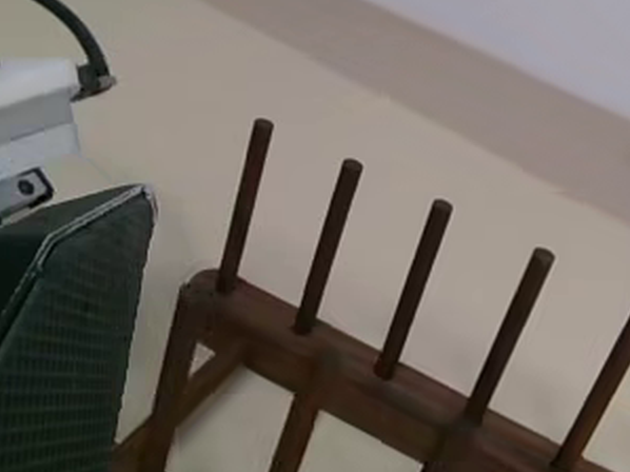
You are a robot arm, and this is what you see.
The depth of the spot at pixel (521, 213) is 50.8 cm.
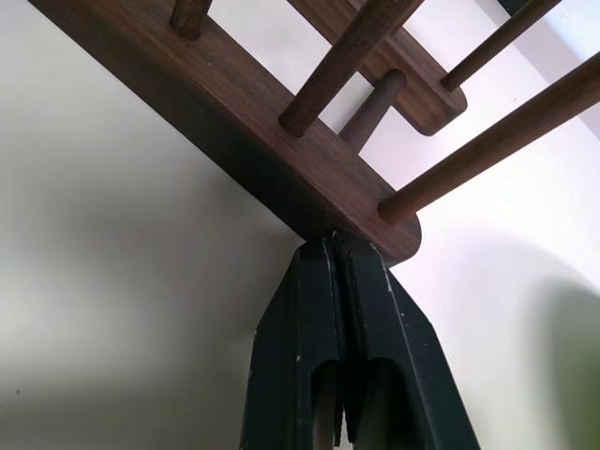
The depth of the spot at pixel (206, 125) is 9.9 cm.
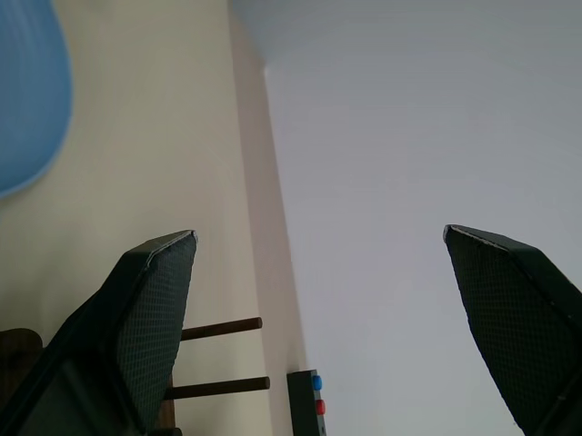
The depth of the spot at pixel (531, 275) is 6.8 cm.
